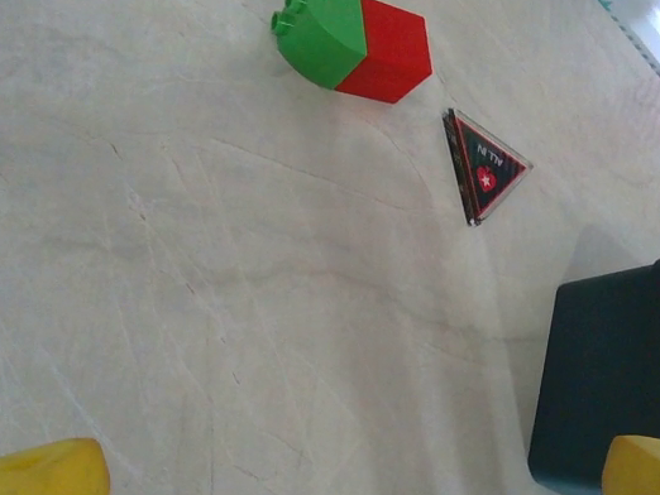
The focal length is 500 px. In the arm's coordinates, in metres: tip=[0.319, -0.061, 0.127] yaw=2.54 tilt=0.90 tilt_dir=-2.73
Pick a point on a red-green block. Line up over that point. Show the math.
Red-green block: at (355, 52)
Going straight down, the gripper lands at: (188, 444)
Gap right in the picture ≈ 0.051 m
Gap up in the picture ≈ 0.166 m
Picture right, in the arm's axes = (cos(yaw), sin(yaw)) = (cos(2.54), sin(2.54)) = (-0.824, 0.566)
Picture up, in the arm's axes = (-sin(yaw), cos(yaw)) = (-0.566, -0.824)
Move = gap right × picture right + gap up × picture up = 0.051 × (-0.824, 0.566) + 0.166 × (-0.566, -0.824) = (-0.136, -0.108) m
Target = tip + move = (0.319, -0.061) + (-0.136, -0.108) = (0.183, -0.169) m
Distance to move = √((-0.136)² + (-0.108)²) = 0.174 m
Lined up before moving (within 0.02 m)? 0.174 ≥ 0.02, so no
